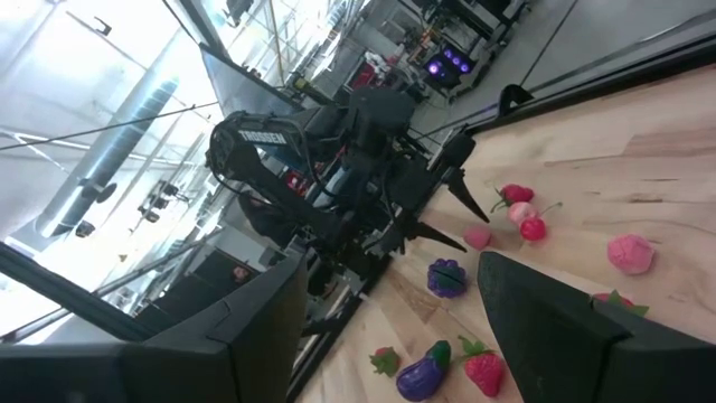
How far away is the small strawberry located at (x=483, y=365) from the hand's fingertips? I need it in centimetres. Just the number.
25.5

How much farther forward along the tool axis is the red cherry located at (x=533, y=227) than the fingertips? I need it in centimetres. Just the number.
24.9

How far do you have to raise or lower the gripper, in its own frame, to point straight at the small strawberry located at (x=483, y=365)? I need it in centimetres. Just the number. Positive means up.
-18.5

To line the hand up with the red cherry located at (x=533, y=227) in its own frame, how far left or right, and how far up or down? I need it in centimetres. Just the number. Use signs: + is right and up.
16.9, -10.1

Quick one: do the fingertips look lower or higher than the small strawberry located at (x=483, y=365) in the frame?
higher

